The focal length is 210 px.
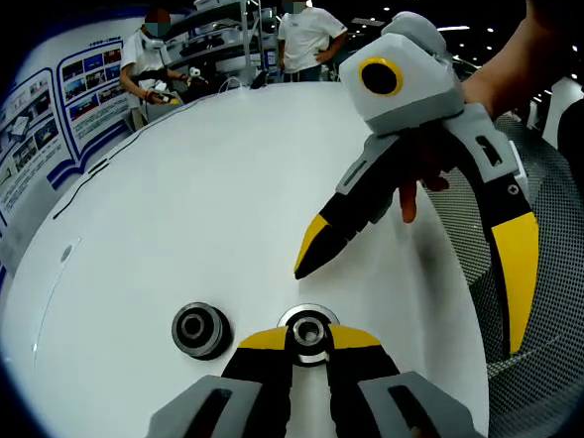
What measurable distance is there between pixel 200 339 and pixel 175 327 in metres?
0.025

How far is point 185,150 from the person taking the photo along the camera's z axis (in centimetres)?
42.2

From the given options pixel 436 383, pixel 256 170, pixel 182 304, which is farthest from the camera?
pixel 256 170

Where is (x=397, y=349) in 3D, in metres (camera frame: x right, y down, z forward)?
(0.073, 0.092, 0.114)

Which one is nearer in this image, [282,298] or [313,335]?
[313,335]

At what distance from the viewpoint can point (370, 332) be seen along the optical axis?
12.7 centimetres

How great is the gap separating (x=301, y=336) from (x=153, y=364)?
0.420 ft

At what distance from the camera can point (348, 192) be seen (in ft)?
0.480

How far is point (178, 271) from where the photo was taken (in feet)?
0.596

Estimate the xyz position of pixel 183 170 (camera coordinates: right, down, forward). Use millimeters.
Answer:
(-198, -89, 342)

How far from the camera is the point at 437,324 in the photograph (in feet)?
0.393

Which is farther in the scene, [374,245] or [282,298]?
[374,245]

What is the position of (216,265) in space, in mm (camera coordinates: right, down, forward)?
(-71, 42, 184)

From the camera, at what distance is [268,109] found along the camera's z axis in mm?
613

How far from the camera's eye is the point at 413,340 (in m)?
0.116

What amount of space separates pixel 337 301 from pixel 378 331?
0.039 meters

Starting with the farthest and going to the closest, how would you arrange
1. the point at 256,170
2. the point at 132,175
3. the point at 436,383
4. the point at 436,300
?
1. the point at 132,175
2. the point at 256,170
3. the point at 436,300
4. the point at 436,383

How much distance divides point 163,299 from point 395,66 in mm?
250

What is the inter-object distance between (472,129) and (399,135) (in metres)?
0.059

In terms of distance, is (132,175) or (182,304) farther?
(132,175)

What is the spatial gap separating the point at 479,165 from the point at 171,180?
1.294 feet

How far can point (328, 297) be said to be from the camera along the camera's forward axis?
0.152 metres

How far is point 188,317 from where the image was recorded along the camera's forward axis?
0.125 meters
